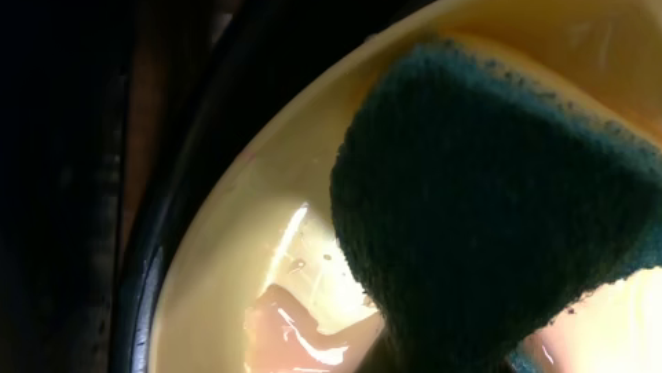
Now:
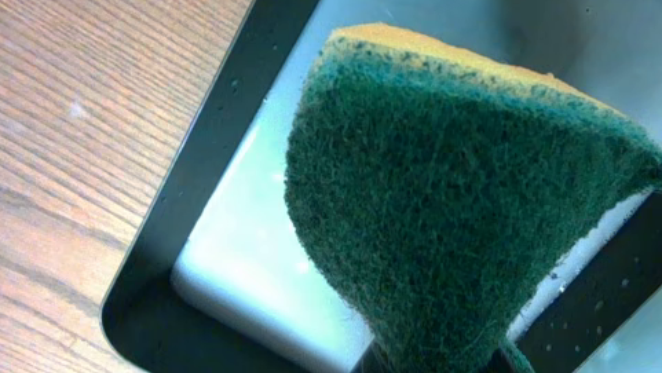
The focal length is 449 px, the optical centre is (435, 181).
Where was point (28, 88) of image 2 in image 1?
out of view
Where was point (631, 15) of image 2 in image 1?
out of view
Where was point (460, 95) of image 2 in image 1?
moved
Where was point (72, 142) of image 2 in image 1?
out of view
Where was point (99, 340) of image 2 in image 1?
out of view
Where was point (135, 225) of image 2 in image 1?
out of view
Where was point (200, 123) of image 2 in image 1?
out of view
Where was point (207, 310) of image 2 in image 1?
out of view
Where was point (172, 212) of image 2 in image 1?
out of view
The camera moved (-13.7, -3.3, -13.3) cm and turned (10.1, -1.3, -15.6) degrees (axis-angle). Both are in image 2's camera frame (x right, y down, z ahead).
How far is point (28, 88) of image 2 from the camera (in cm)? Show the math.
Match in image 1: out of view, so can't triangulate
Depth ~ 20.4 cm
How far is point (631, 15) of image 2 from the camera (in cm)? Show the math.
Match in image 1: out of view, so can't triangulate
Depth ~ 18.3 cm
